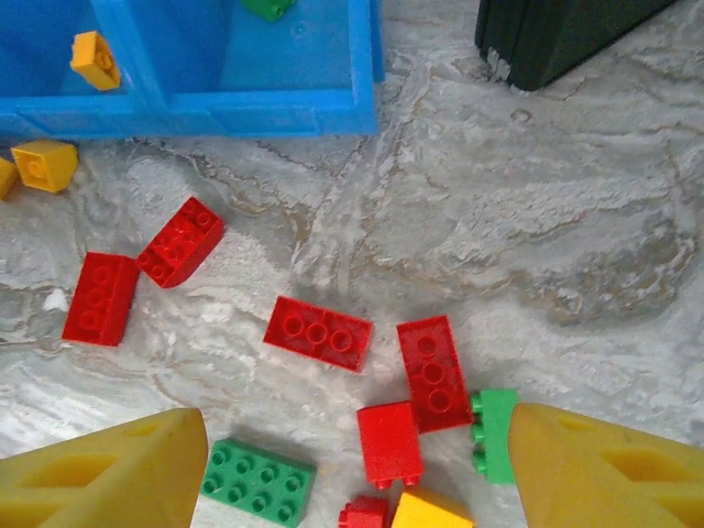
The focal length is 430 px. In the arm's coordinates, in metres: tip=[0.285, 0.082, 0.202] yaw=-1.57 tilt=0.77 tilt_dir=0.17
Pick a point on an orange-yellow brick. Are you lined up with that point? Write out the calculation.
Orange-yellow brick: pixel (426, 508)
Spot straight below the gripper: (403, 412)
Gap right in the image ≈ 0.009 m
Gap up in the image ≈ -0.049 m
Image right, in the arm's axes = (cos(yaw), sin(yaw)) = (cos(-1.57), sin(-1.57)) = (0.001, -1.000)
Image up, in the arm's axes = (-sin(yaw), cos(yaw)) = (1.000, 0.001)
Move = gap right × image right + gap up × image up = 0.009 × (0.001, -1.000) + (-0.049) × (1.000, 0.001) = (-0.049, -0.009) m
Target = tip + move = (0.285, 0.082) + (-0.049, -0.009) = (0.236, 0.073) m
Distance to move = √((-0.049)² + (-0.009)²) = 0.050 m
Lined up (within 0.02 m)? 0.050 ≥ 0.02, so no
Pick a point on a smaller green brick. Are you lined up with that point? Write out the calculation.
Smaller green brick: pixel (267, 484)
Spot straight below the gripper: (403, 412)
Gap right in the image ≈ -0.081 m
Gap up in the image ≈ -0.039 m
Image right, in the arm's axes = (cos(yaw), sin(yaw)) = (cos(-1.57), sin(-1.57)) = (0.001, -1.000)
Image up, in the arm's axes = (-sin(yaw), cos(yaw)) = (1.000, 0.001)
Move = gap right × image right + gap up × image up = -0.081 × (0.001, -1.000) + (-0.039) × (1.000, 0.001) = (-0.039, 0.081) m
Target = tip + move = (0.285, 0.082) + (-0.039, 0.081) = (0.246, 0.163) m
Distance to move = √((-0.039)² + 0.081²) = 0.090 m
Lined up (within 0.02 m)? 0.090 ≥ 0.02, so no
